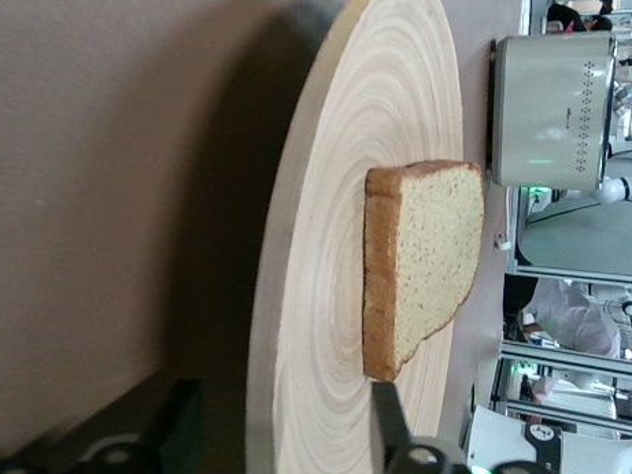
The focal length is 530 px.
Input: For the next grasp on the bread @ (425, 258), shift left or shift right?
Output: right
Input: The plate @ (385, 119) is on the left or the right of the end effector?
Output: right
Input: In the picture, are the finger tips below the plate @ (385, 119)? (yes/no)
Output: Yes.
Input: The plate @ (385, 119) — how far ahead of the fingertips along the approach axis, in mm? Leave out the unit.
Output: 110
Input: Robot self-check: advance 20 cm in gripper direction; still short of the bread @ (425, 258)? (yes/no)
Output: No.
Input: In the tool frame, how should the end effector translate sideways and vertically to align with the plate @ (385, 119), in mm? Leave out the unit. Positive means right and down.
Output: (43, -97)
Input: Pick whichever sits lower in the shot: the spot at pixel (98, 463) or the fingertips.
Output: The spot at pixel (98, 463).
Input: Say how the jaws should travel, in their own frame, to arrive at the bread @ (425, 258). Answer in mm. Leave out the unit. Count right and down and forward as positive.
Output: (70, -22, 138)
